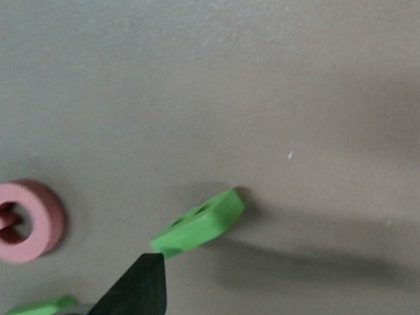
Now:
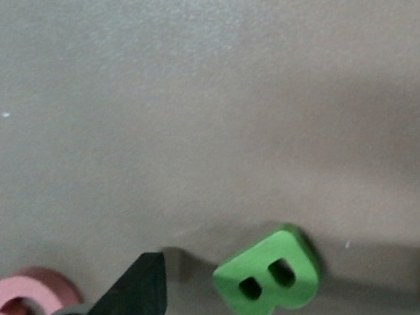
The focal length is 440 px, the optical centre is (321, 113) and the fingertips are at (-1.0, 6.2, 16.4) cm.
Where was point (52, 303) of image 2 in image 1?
[39, 209]
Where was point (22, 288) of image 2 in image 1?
[11, 193]
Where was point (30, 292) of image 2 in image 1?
[18, 197]
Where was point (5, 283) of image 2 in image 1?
out of view
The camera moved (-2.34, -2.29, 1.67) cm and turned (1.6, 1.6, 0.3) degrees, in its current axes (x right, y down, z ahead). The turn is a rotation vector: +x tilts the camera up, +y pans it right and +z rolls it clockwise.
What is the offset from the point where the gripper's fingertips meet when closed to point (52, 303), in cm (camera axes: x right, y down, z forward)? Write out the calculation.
Match in image 1: (39, 209)
Lens distortion: small
With the camera's turn undone = (39, 209) rotated by (-1.6, -1.6, -0.3) degrees = (20, 225)
Parallax in y = 225 - 303 = -78 px
Pixels from centre = 225 - 113 = 112 px
Depth = (focal length * move down - pixels from centre * move ahead) / parallax = (440 * (-2.29) - 112 * 1.67) / (-78) = (-1007.6 - 187.04) / (-78) = -1194.64 / (-78) = 15.3 cm
Right of the camera = (x - centre x) * depth / focal length = (52 - 321) * 15.3 / 440 = -9.4 cm
Down from the camera = (y - centre y) * depth / focal length = (303 - 113) * 15.3 / 440 = 6.6 cm
Offset = (right, down, depth) - fingertips = (-9.4, 6.6, 15.3) - (-1.0, 6.2, 16.4) = (-8.4, 0.4, -1.1) cm
If I closed now, would that point be between the fingertips? no
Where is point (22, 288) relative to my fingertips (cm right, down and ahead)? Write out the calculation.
Match in image 1: (11, 193)
Lens distortion: small
With the camera's turn undone = (11, 193) rotated by (-1.6, -1.6, -0.3) degrees = (-9, 209)
Parallax in y = 209 - 288 = -79 px
Pixels from centre = 209 - 113 = 96 px
Depth = (focal length * move down - pixels from centre * move ahead) / parallax = (440 * (-2.29) - 96 * 1.67) / (-79) = (-1007.6 - 160.32) / (-79) = -1167.92 / (-79) = 14.8 cm
Right of the camera = (x - centre x) * depth / focal length = (22 - 321) * 14.8 / 440 = -10.1 cm
Down from the camera = (y - centre y) * depth / focal length = (288 - 113) * 14.8 / 440 = 5.9 cm
Offset = (right, down, depth) - fingertips = (-10.1, 5.9, 14.8) - (-1.0, 6.2, 16.4) = (-9.1, -0.3, -1.6) cm
If I closed now, would that point be between the fingertips? no
